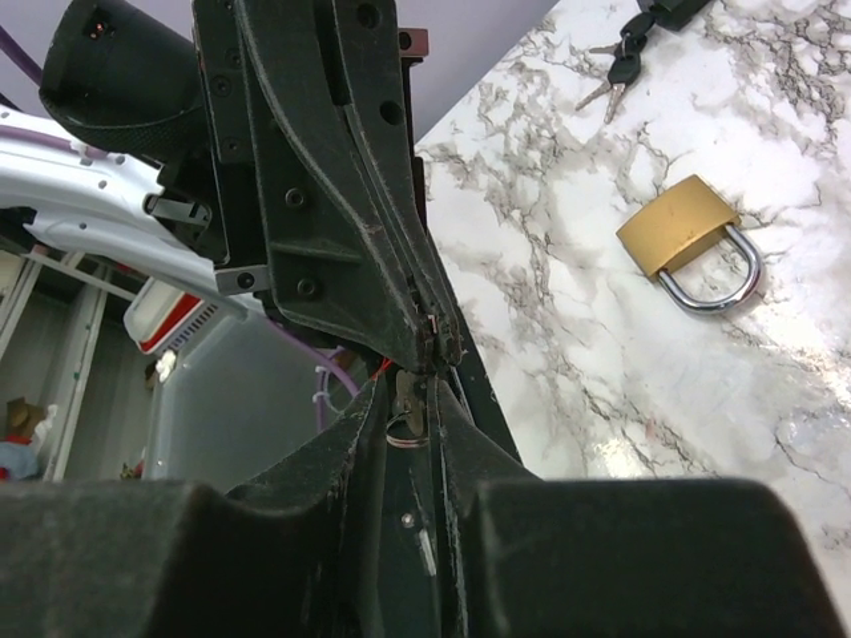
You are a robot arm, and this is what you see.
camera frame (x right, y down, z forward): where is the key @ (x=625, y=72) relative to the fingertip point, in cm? (17.9, -23.9, 30.6)
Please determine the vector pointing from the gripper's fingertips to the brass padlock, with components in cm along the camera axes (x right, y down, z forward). (18.0, -8.8, 20.1)
